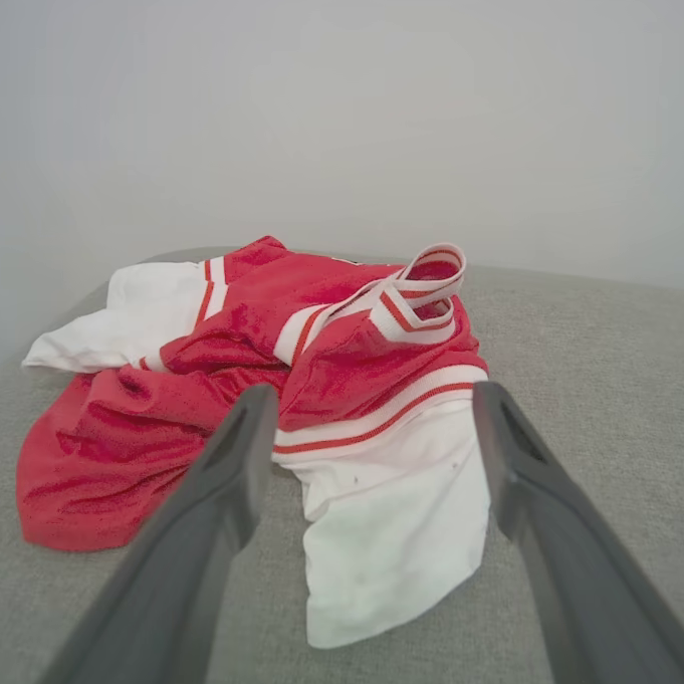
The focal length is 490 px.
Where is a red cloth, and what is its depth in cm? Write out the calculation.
Pixel: (119, 436)
Endpoints: (17, 475), (462, 260)
Size in the image = √((462 − 17)² + (475 − 260)²) = 494 px
True size ≈ 21.8 cm
Depth = focal length × true size ÷ size in the image = 490 × 21.8 ÷ 494 = 21.6 cm
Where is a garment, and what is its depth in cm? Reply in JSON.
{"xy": [328, 327], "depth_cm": 21.7}
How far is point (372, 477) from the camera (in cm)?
21.2
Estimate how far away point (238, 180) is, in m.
0.615
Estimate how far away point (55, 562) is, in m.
0.200
